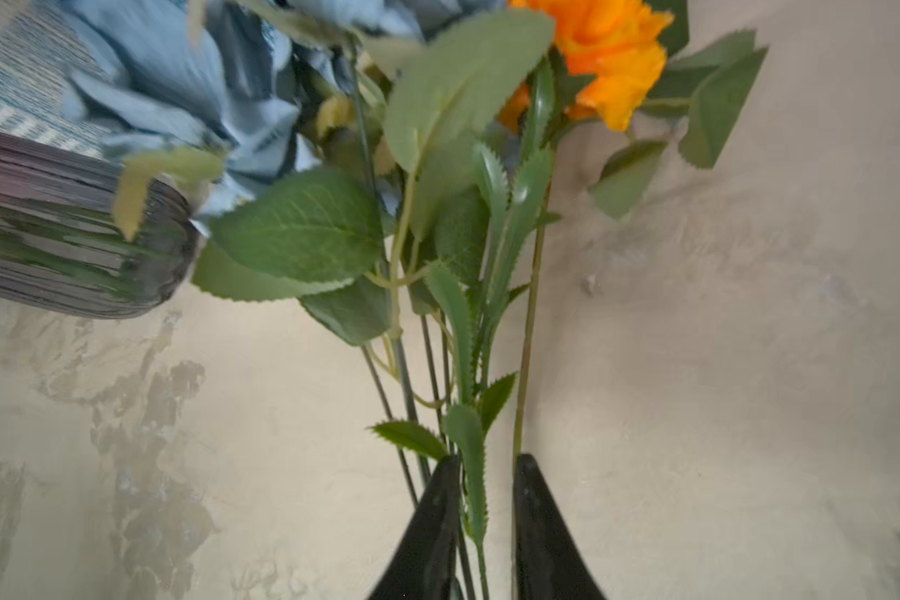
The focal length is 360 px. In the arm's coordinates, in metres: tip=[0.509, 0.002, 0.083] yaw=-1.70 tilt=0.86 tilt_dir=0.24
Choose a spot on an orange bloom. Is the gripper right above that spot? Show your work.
Orange bloom: at (608, 26)
Going straight down, the gripper lands at: (488, 481)
Offset right in the image ~ 0.042 m
Offset up in the image ~ 0.127 m
Image right, in the arm's axes = (cos(yaw), sin(yaw)) = (cos(-1.70), sin(-1.70)) = (-0.129, -0.992)
Image up, in the arm's axes = (-sin(yaw), cos(yaw)) = (0.992, -0.129)
Move = offset right * image right + offset up * image up = 0.042 * (-0.129, -0.992) + 0.127 * (0.992, -0.129) = (0.121, -0.058) m
New position = tip + move = (0.509, 0.002) + (0.121, -0.058) = (0.630, -0.056) m
Length of the move = sqrt(0.121**2 + (-0.058)**2) = 0.134 m
Lined up (within 0.02 m)? 0.134 >= 0.02, so no
